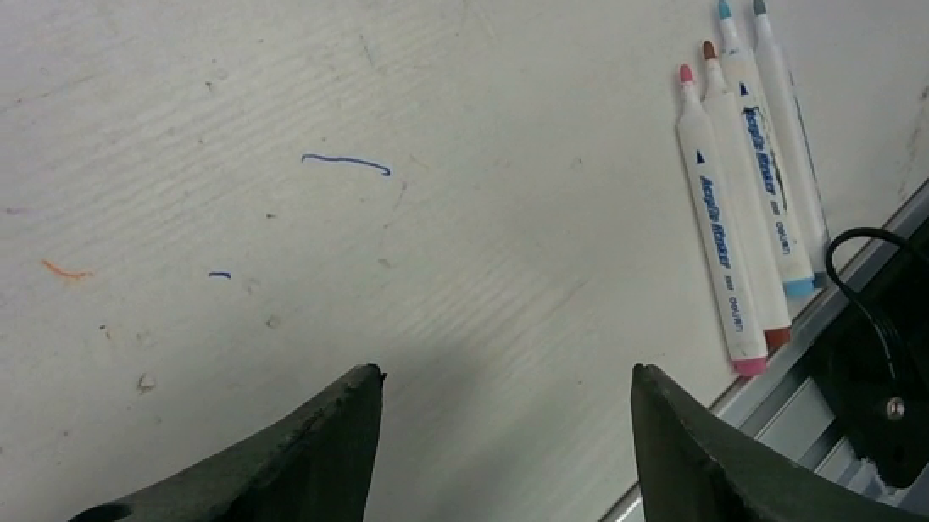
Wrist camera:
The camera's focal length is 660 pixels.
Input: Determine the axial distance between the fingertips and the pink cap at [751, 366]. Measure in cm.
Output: around 5.0 cm
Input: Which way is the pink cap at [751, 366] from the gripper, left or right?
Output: right
